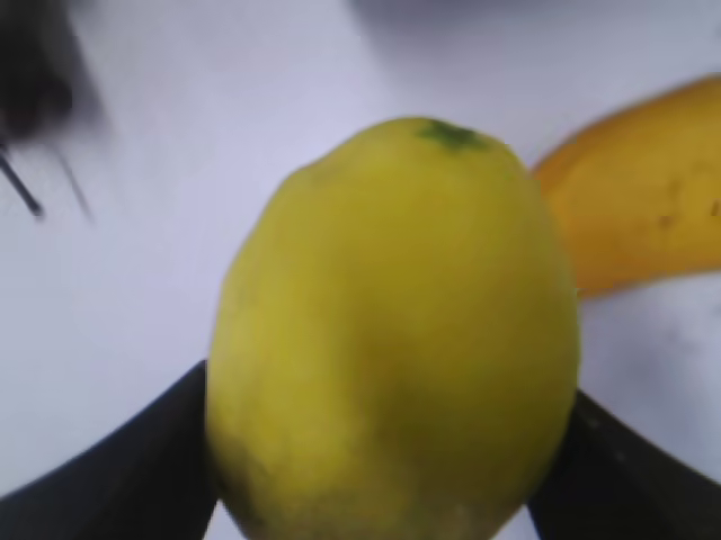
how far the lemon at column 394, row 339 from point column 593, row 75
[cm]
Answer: 20.4
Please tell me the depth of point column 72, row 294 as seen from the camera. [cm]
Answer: 25.6
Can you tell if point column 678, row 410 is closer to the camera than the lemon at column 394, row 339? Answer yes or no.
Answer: No
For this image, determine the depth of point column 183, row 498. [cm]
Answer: 9.2
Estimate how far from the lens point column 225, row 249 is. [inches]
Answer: 9.8
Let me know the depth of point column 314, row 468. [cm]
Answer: 7.4
